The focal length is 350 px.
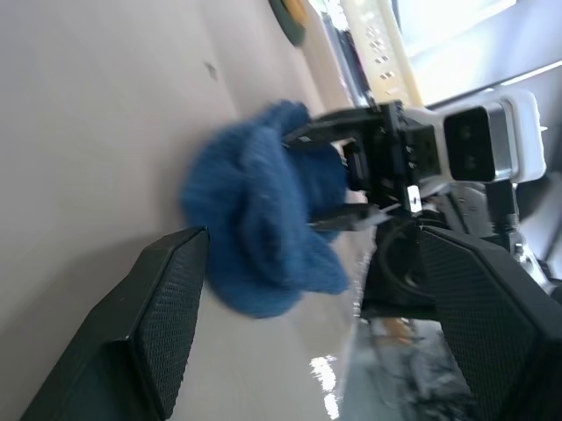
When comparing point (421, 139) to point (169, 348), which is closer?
point (169, 348)

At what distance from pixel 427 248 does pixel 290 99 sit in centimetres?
21.8

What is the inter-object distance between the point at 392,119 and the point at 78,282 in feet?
0.634

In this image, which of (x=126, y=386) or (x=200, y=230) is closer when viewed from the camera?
(x=126, y=386)

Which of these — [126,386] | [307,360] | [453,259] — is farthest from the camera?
[307,360]

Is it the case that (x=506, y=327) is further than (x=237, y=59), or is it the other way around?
(x=237, y=59)

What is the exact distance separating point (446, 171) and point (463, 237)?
5.28 inches

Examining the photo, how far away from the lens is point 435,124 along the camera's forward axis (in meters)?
0.209

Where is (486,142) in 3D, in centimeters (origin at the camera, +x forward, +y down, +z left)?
(17.9, -3.8, -10.7)

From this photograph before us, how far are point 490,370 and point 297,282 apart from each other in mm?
78

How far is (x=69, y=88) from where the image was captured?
0.299 ft

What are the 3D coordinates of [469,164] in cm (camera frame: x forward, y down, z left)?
(19.1, -2.8, -10.5)

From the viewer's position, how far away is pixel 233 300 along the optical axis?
0.404 feet

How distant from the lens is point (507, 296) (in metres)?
0.064

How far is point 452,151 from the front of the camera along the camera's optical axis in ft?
0.657

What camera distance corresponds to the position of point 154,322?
0.064 m

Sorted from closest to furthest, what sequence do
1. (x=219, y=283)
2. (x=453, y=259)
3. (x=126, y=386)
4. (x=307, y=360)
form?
(x=126, y=386) < (x=453, y=259) < (x=219, y=283) < (x=307, y=360)

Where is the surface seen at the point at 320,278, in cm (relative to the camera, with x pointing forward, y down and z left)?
(15.7, 2.9, -1.7)

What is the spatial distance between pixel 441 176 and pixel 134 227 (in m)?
0.181

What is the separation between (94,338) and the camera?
5.9 centimetres

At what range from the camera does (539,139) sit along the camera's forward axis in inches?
7.18

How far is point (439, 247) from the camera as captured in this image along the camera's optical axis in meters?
0.091
